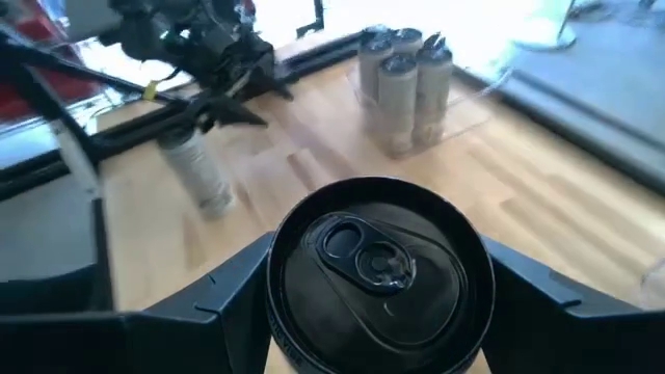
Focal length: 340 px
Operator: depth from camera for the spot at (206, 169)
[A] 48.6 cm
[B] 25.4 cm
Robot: [A] 48.6 cm
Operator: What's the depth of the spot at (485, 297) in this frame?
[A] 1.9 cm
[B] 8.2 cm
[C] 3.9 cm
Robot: [B] 8.2 cm
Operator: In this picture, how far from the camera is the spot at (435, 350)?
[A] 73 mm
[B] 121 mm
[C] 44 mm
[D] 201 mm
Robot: [A] 73 mm
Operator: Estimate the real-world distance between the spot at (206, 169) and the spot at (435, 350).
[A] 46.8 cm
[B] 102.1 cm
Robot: [A] 46.8 cm
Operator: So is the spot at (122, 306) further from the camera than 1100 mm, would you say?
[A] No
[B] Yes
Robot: [A] No
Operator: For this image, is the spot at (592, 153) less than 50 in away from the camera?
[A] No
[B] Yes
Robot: [B] Yes
